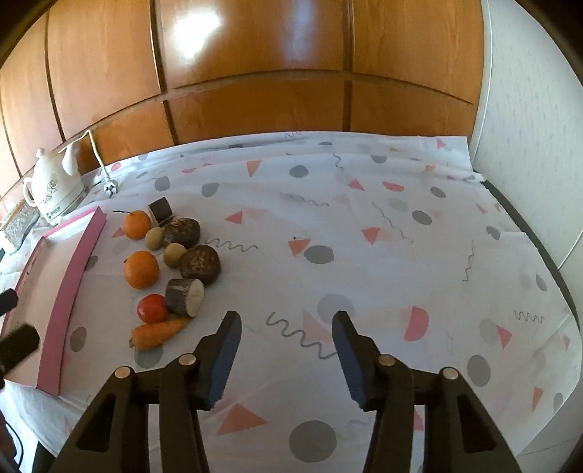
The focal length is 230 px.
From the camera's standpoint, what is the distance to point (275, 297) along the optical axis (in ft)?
0.627

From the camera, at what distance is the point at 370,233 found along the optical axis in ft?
0.821

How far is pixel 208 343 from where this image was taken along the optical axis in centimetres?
8.3

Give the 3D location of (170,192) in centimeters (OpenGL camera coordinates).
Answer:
(-19.7, 7.5, -33.2)

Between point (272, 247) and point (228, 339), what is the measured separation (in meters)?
0.150

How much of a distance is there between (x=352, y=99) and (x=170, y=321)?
50.2cm

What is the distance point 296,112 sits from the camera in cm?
43.5

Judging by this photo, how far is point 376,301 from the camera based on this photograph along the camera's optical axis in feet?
0.604

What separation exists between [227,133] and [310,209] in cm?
30.5

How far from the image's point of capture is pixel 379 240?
0.241 m

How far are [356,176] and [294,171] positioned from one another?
9.9 centimetres

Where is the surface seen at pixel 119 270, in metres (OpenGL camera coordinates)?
(-0.204, -0.036, -0.213)

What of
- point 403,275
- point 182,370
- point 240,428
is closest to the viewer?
point 182,370

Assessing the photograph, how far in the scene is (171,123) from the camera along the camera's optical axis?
42.1 cm

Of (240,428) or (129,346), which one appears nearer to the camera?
(240,428)

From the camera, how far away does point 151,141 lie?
0.436 m

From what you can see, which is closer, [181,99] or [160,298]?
[160,298]

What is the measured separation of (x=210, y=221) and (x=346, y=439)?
0.270m

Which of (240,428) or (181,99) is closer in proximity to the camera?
(240,428)

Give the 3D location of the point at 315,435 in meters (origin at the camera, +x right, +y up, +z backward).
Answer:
(0.017, -0.127, -0.104)

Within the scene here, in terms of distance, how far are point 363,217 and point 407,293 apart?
115 mm

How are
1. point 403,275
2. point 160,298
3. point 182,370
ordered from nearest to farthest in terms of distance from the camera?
point 182,370 → point 160,298 → point 403,275

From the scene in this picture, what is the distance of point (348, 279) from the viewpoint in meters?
0.203
